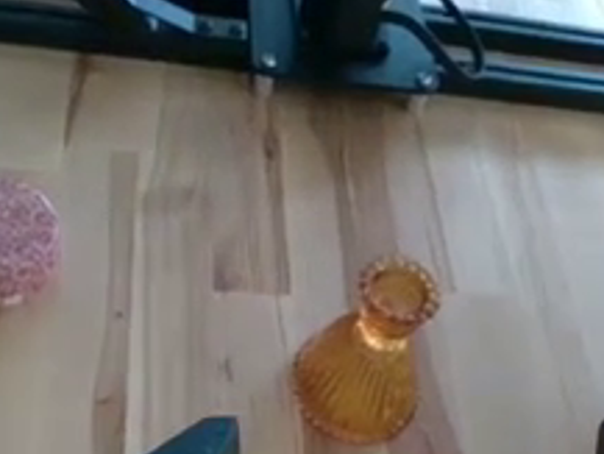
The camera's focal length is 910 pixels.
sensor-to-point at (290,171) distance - 22.4 inches
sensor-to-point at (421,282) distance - 16.5 inches
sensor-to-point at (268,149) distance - 22.7 inches
